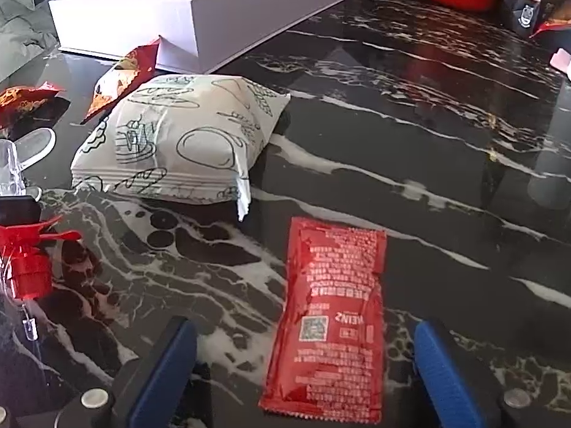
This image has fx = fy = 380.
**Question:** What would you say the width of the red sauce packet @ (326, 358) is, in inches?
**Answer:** 1.4 in.

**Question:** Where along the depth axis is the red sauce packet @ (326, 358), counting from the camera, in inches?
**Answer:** 4.6 in.

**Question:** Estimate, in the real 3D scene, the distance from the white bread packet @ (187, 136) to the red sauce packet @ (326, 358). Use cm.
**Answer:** 9.3 cm.

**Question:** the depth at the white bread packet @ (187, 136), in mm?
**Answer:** 132 mm.

